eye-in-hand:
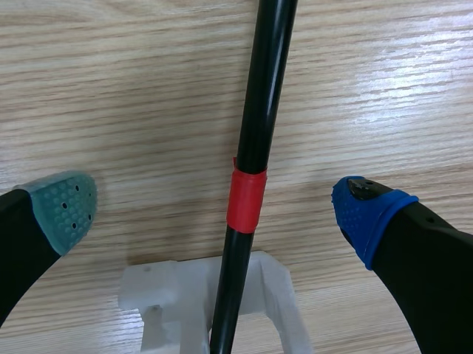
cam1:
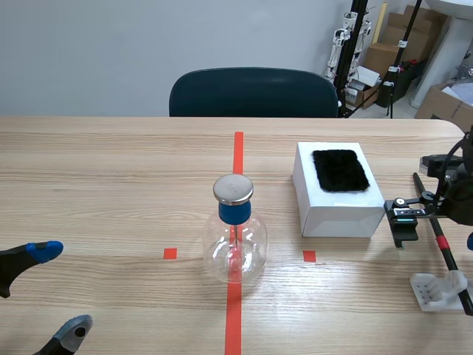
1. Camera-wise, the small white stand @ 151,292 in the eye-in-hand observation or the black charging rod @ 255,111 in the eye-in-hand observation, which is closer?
black charging rod
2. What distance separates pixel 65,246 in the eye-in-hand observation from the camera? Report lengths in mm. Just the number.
96
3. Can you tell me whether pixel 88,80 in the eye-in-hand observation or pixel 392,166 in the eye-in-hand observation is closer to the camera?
pixel 88,80 in the eye-in-hand observation
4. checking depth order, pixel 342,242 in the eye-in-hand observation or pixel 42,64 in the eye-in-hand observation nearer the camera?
pixel 42,64 in the eye-in-hand observation
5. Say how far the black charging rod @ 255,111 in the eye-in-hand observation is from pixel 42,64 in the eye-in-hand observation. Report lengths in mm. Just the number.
80
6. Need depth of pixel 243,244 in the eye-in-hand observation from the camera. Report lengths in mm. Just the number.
121
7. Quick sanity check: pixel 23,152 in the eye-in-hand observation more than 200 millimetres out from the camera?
no
